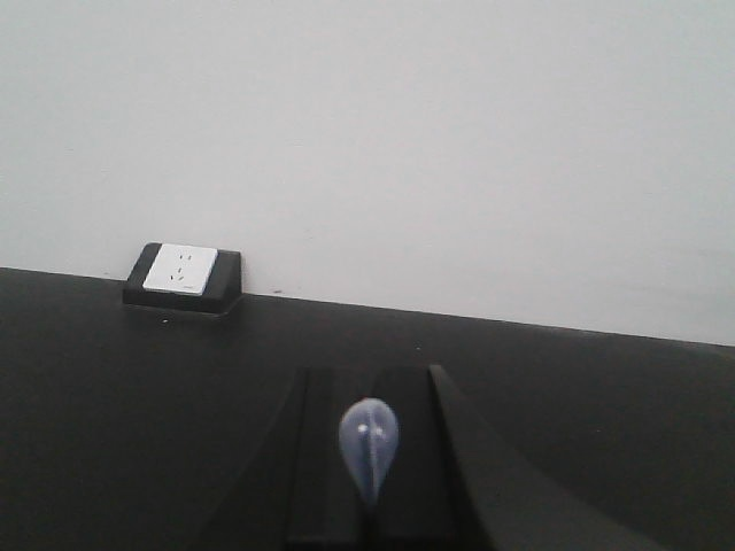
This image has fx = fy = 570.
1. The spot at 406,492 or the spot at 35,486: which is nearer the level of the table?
spot at 35,486
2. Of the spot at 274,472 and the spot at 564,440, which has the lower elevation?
spot at 564,440
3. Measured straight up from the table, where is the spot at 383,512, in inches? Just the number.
10.7
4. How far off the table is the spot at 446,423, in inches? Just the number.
10.9
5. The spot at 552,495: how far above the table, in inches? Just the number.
11.0
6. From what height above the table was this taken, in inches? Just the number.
13.1
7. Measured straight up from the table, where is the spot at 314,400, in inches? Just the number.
10.7
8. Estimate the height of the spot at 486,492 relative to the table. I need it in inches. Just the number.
11.0
